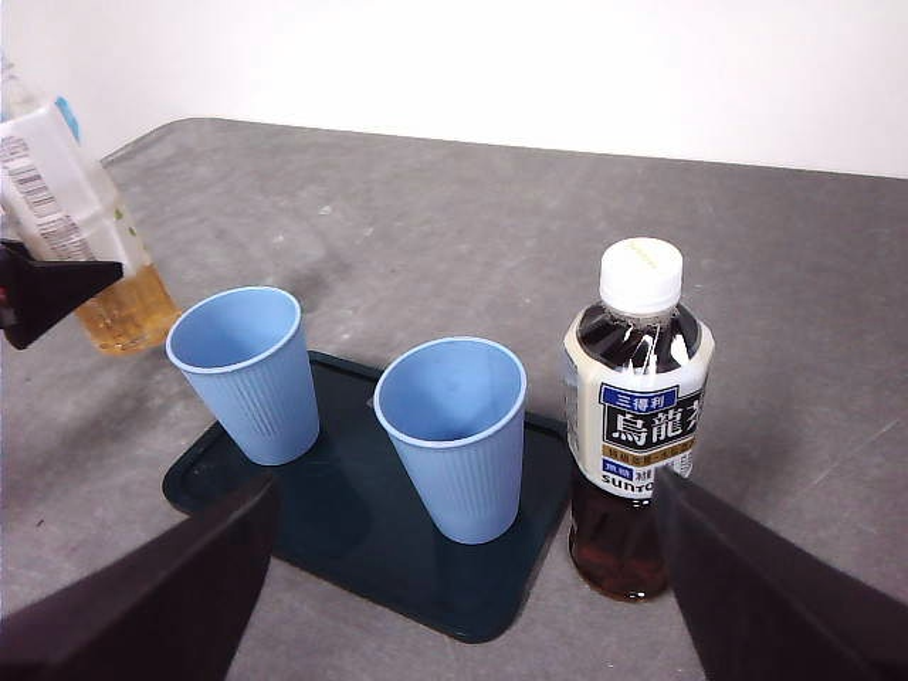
> Which way should the bottle near (639, 353) slide to get closer to the centre of the photo, right or left?
Left
> For the bottle near (639, 353) to switch to the other side of the gripper, must it move right or left in the camera's view?
Left
